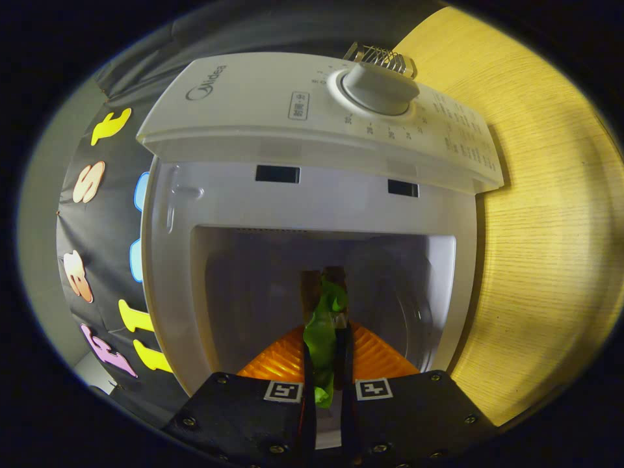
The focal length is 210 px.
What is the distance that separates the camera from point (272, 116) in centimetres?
7.5

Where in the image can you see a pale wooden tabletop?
(557, 214)

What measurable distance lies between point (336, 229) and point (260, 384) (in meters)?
0.092

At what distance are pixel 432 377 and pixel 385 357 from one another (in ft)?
0.103

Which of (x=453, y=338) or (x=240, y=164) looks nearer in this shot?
(x=240, y=164)

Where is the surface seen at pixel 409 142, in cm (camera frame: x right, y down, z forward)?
(4.6, -5.2, 8.7)

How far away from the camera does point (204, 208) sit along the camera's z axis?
0.096 meters

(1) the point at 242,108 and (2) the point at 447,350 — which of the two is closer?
(1) the point at 242,108

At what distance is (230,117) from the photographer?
7.1 centimetres

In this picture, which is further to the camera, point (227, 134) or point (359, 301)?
point (359, 301)

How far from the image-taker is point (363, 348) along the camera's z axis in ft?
0.310

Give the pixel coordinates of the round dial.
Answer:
[378, 88]

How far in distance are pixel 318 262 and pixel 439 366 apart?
0.176m

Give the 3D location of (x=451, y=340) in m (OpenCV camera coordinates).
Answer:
(0.130, 0.115, 0.145)

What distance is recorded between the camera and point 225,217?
0.098m

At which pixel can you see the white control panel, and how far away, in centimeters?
[271,97], 7.3 centimeters

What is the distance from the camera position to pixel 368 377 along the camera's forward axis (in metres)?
0.068

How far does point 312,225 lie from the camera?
0.353ft

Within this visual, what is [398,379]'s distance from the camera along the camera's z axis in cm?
5.8

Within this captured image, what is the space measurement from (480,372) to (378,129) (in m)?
0.264

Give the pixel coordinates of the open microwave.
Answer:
(310, 214)
